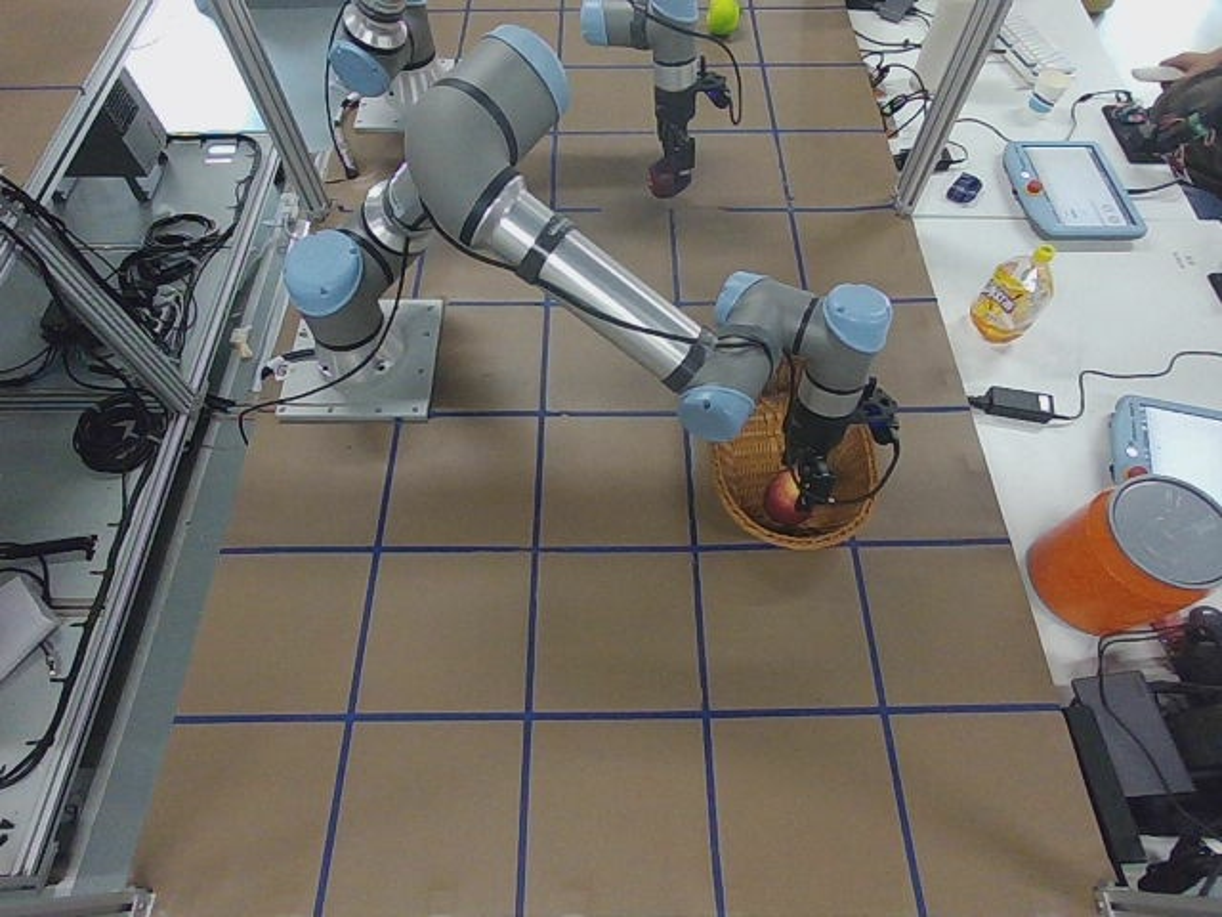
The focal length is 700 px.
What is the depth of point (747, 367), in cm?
76.5
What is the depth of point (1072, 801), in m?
0.89
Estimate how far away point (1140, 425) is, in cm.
120.8
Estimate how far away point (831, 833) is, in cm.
87.3
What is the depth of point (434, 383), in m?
1.20
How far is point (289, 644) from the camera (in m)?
0.99
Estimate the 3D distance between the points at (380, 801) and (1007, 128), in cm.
187.6
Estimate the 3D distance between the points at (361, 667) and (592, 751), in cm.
33.9
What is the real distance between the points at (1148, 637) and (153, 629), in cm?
213.9
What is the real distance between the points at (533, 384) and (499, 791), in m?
0.63
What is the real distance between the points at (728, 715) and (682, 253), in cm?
84.3
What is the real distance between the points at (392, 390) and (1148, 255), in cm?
153.1
